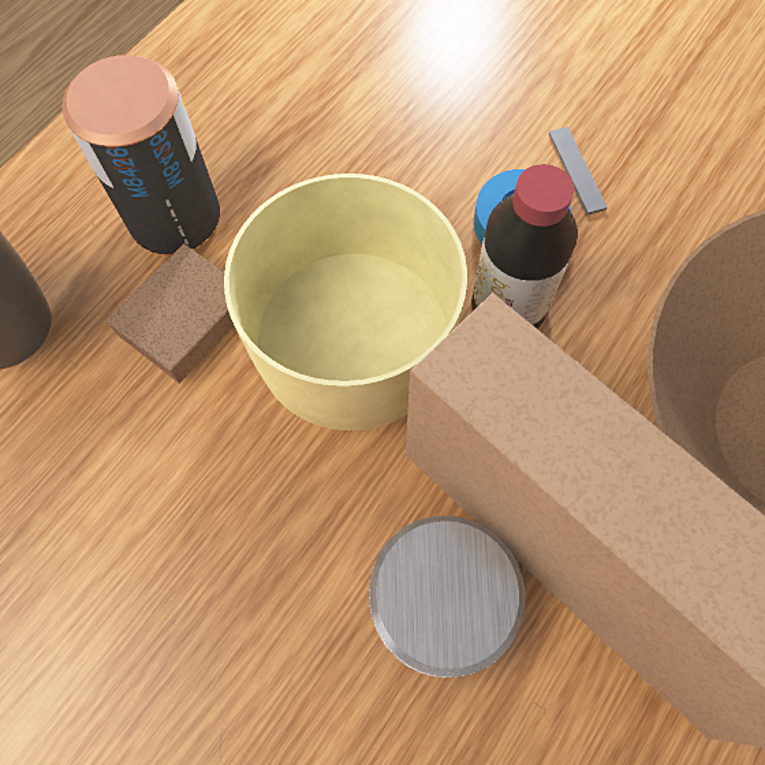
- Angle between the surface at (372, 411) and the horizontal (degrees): 87 deg
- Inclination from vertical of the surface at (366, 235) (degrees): 3 deg
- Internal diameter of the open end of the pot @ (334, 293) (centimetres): 13.1 cm
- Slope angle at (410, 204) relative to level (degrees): 89 deg
